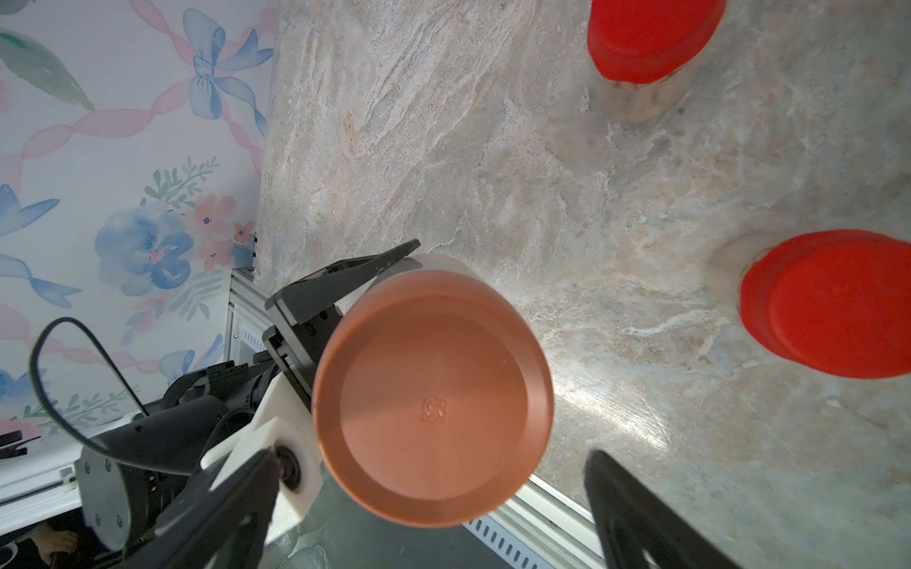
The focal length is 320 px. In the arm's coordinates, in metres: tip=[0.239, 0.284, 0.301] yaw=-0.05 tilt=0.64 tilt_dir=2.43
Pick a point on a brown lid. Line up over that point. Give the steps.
Brown lid: pixel (432, 399)
Spot straight below the gripper: (451, 451)
Error right in the image ≈ -0.005 m
Error up in the image ≈ 0.017 m
Image right, in the arm's axes = (cos(yaw), sin(yaw)) = (cos(-0.05), sin(-0.05)) = (0.999, -0.050)
Image up, in the arm's axes = (-sin(yaw), cos(yaw)) = (0.050, 0.999)
Move = error right × image right + error up × image up = -0.005 × (0.999, -0.050) + 0.017 × (0.050, 0.999) = (-0.004, 0.017) m
Target = tip + move = (0.239, 0.284) + (-0.004, 0.017) = (0.235, 0.301) m
Length of the move = √((-0.004)² + 0.017²) = 0.017 m
Lined up before the move (within 0.02 m)? 0.017 < 0.02, so yes
